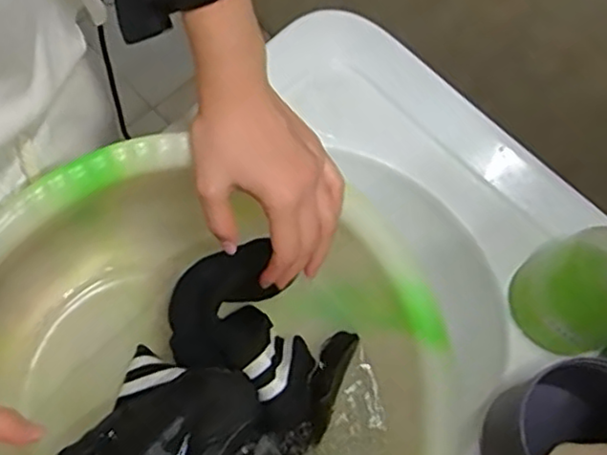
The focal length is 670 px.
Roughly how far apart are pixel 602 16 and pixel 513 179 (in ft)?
1.754

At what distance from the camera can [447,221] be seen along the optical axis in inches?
24.23

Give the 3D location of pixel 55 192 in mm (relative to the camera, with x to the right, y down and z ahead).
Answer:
(-155, -22, 406)

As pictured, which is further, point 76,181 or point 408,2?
point 408,2

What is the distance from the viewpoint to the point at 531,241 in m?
0.603

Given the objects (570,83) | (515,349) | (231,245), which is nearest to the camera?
(231,245)

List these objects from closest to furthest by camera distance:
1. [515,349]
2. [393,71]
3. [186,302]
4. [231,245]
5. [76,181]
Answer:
[76,181], [231,245], [186,302], [515,349], [393,71]

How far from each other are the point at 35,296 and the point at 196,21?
24.9cm

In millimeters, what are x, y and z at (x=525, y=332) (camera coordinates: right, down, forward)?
(177, 85, 578)

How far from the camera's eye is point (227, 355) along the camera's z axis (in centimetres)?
49.6

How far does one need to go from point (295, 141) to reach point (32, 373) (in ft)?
0.901

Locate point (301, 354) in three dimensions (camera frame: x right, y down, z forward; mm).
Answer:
(-2, 103, 552)

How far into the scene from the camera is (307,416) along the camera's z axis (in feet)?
1.758

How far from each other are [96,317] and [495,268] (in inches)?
13.30

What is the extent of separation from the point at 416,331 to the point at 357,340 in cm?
6.3

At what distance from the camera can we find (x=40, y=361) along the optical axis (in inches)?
19.99

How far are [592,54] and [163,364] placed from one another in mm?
850

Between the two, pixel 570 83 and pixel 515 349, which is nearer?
pixel 515 349

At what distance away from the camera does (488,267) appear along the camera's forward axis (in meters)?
0.600

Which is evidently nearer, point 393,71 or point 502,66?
point 393,71

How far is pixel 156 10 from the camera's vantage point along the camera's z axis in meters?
0.408

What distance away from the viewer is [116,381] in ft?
1.728

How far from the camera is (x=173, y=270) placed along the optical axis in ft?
1.800
